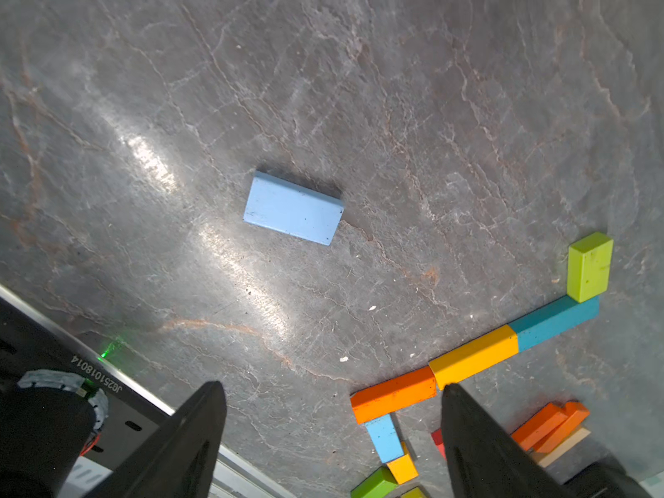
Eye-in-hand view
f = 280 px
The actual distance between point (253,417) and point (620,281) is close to 0.402 meters.
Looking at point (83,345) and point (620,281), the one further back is point (620,281).
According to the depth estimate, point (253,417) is 0.278 meters from the camera.
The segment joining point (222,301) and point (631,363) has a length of 0.527 meters.
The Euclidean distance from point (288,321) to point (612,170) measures 0.292 meters.
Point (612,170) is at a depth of 0.229 meters.
